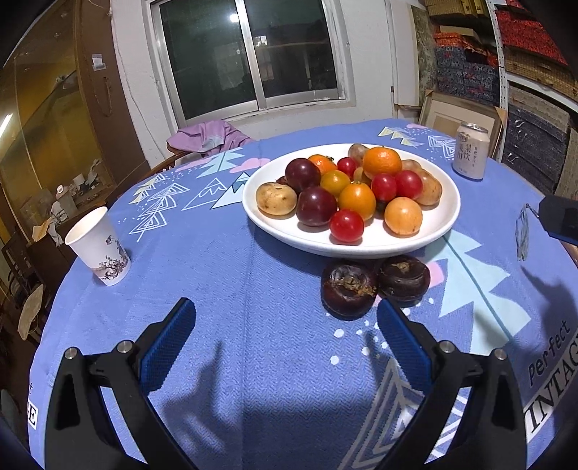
I'm checking: the point at (276, 51) further than 200 centimetres from the camera?
No.

Please compute the straight-line distance between the point at (258, 217) and the point at (284, 373).
Approximately 13.6 centimetres.

Work out how far the point at (314, 392) is from the camera's viewpoint.
Approximately 11.4 centimetres.

What's the z-distance of the point at (141, 305) from the camera?
Approximately 18.7 centimetres.

Which is at a greater distance from the camera, the point at (258, 217) or the point at (413, 298)?
The point at (258, 217).

distance camera the point at (185, 154)
Approximately 98.6 centimetres.

Q: distance between the point at (185, 154) and the point at (314, 392)?
Approximately 114.3 centimetres.

